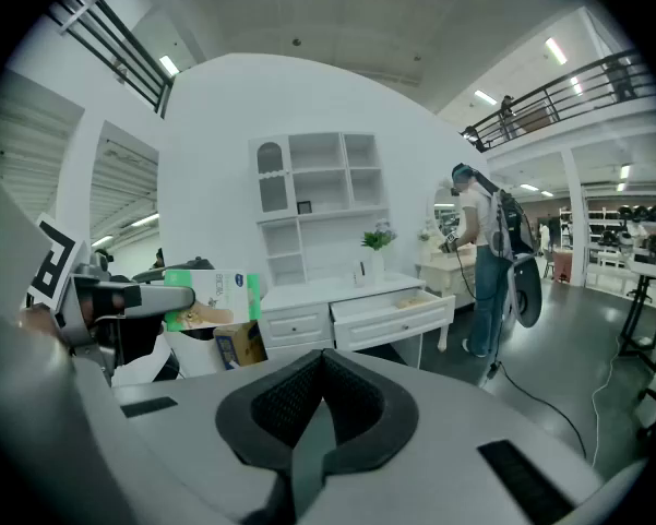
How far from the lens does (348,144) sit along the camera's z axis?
48.23 inches

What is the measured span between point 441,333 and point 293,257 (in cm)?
148.8

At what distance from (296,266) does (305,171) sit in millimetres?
752

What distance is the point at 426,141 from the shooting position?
1.413m

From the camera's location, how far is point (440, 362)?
1.080 metres

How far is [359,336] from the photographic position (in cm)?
63.2

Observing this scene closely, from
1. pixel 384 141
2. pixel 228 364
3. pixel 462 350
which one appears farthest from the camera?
pixel 384 141

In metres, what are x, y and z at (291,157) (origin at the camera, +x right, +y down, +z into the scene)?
(-0.307, -0.902, 1.274)

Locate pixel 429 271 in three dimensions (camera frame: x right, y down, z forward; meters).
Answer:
(0.911, 0.074, 1.351)

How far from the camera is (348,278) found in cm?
124.7

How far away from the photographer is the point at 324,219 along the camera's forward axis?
139.6 cm

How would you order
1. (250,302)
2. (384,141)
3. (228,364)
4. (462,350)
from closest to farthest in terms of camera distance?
(250,302)
(228,364)
(462,350)
(384,141)

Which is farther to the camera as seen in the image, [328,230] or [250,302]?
[328,230]

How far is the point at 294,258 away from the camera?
54.15 inches

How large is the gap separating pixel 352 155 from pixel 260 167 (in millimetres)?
803

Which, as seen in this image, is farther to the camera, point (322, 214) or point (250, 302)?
point (322, 214)

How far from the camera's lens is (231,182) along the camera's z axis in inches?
48.96

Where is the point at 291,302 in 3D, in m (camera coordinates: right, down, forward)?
(-0.195, 0.219, 0.869)

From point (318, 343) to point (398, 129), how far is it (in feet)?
6.704

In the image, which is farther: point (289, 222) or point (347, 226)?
point (347, 226)

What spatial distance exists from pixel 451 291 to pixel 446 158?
1480mm

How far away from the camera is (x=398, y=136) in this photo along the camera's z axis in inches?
54.08

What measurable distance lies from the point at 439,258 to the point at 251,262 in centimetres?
171.5
